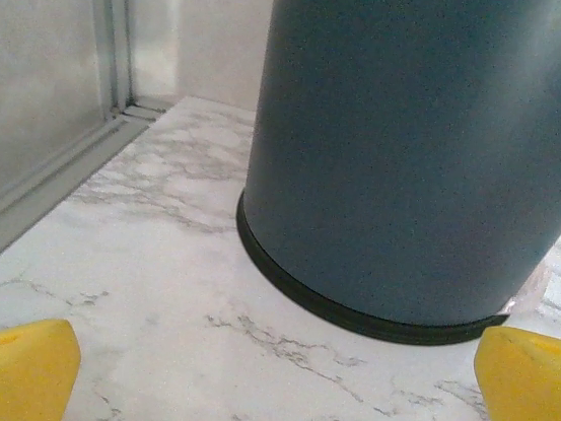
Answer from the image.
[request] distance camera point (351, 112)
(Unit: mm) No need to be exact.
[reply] Roughly 190 mm.
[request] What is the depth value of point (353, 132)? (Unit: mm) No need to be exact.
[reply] Roughly 194 mm.
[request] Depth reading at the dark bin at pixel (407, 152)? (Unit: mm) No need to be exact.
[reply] Roughly 185 mm.
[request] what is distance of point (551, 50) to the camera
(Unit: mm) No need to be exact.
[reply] Roughly 150 mm.
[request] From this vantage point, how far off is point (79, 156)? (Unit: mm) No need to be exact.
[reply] Roughly 378 mm.
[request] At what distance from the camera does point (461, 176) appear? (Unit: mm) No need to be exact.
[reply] Roughly 185 mm.
